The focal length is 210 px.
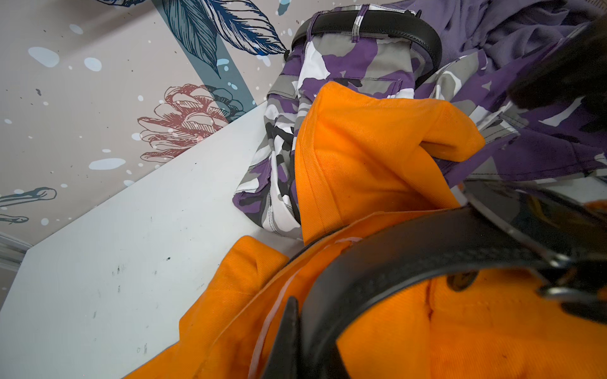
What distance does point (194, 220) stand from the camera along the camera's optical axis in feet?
1.21

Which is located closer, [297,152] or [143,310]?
[297,152]

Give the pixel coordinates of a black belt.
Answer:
[410, 249]

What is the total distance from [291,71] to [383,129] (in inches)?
12.37

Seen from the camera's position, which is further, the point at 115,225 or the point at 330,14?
the point at 115,225

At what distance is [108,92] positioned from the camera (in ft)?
1.41

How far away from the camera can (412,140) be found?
0.21 meters

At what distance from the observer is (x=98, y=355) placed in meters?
0.28

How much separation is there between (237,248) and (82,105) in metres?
0.47

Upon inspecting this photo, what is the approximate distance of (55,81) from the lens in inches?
15.26

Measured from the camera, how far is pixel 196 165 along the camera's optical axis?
0.47 m

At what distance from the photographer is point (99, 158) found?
0.48 metres

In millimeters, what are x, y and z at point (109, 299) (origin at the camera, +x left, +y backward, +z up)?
(292, -323, -162)

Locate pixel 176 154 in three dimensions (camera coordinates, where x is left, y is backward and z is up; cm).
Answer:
(32.4, -55.0, 7.4)

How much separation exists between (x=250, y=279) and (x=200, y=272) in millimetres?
139

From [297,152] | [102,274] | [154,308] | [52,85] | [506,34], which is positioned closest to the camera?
[297,152]

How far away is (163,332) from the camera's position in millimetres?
268

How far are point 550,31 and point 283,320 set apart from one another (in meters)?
0.47
